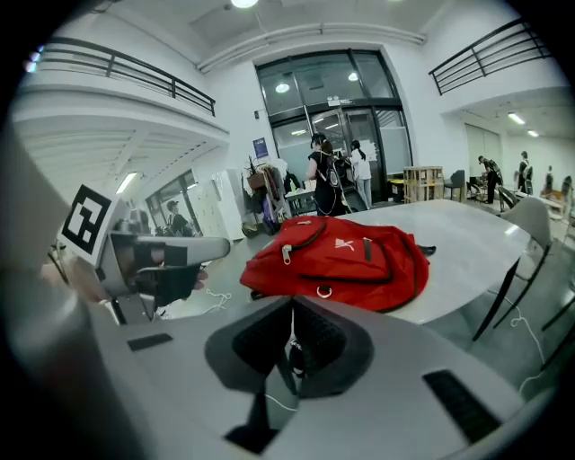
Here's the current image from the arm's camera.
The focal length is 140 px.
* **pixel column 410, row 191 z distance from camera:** 206.9 cm.
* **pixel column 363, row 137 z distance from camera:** 272.8 cm.
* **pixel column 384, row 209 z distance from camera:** 71.5 cm.
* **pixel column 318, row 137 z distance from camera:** 140.1 cm.
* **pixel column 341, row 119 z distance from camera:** 263.5 cm.
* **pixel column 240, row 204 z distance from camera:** 305.5 cm.
